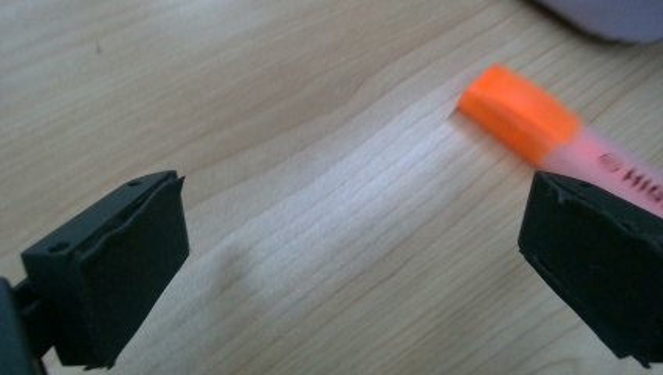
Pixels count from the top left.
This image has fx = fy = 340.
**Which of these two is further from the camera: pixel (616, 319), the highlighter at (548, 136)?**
the highlighter at (548, 136)

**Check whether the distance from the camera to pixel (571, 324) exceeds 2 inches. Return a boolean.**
true

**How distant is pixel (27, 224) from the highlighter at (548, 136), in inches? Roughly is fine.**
around 8 inches

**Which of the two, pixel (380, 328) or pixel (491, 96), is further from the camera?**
pixel (491, 96)

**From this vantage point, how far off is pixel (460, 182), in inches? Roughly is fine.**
around 5 inches

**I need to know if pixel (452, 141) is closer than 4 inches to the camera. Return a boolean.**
false

